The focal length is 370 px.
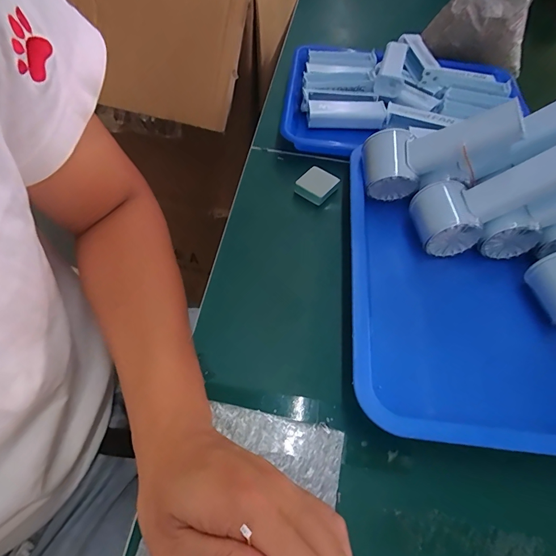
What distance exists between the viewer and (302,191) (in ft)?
1.40

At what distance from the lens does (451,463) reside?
281mm

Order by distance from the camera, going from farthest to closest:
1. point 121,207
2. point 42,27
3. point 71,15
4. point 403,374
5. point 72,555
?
1. point 403,374
2. point 72,555
3. point 121,207
4. point 71,15
5. point 42,27

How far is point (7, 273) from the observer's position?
22.5 cm

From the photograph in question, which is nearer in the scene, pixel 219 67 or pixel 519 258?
pixel 519 258

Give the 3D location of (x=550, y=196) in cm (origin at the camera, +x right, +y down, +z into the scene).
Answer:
(24.9, -7.5, 34.0)

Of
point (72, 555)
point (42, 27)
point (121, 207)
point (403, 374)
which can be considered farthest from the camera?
point (403, 374)

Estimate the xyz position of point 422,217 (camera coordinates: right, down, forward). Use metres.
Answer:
(0.151, -0.063, 0.388)

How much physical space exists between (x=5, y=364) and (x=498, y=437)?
33.4cm

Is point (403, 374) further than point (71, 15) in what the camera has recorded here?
Yes

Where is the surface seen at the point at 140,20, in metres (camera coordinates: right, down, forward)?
(-0.189, -0.355, 0.514)

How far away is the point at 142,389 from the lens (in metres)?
0.25

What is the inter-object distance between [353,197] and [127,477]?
1.260ft

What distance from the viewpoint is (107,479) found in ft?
1.26

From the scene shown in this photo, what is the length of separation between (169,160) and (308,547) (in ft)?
1.73

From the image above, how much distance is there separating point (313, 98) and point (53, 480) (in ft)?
1.65

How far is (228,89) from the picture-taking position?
1.661 ft

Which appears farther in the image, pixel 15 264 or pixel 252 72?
pixel 252 72

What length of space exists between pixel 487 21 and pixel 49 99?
2.103 feet

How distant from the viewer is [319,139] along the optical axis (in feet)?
1.51

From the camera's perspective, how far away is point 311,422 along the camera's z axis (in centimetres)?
29.1

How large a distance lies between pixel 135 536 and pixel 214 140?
0.49 metres

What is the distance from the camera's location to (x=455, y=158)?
0.37 m
